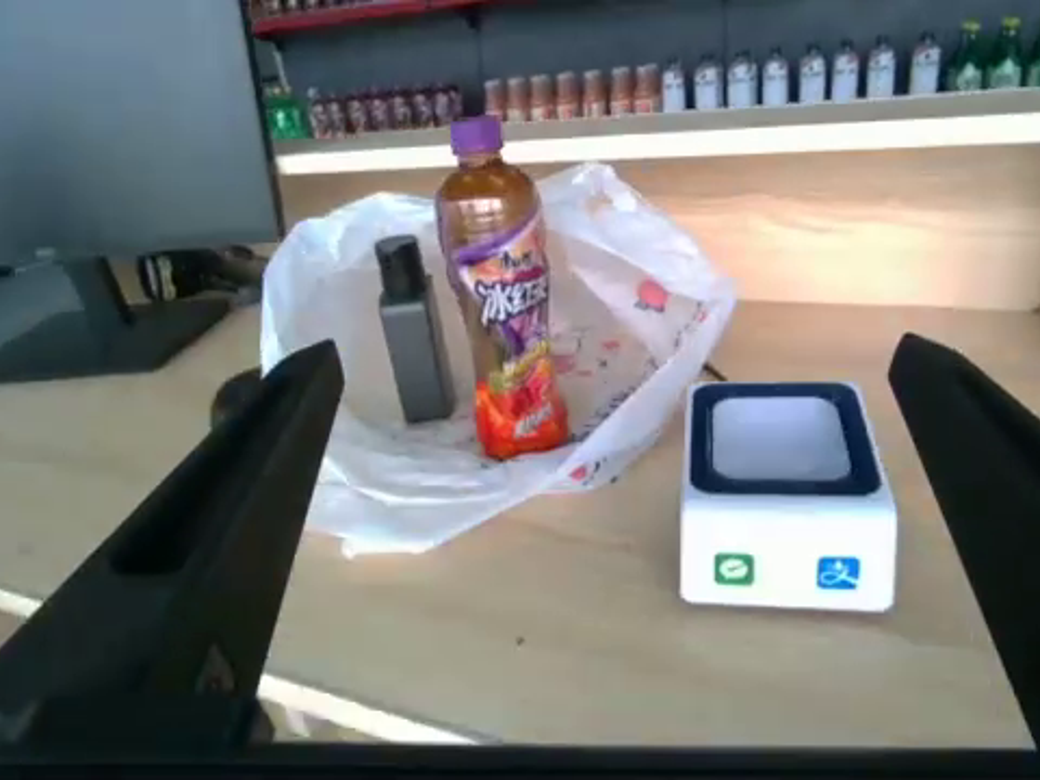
Estimate the scanner at x=785, y=516's real width, not how big it looks in the image. Give it in centimeters.
Answer:
9.5cm
How much distance separates the camera from the scanner at x=785, y=516? Give it in centimeters.
Answer:
32.9cm
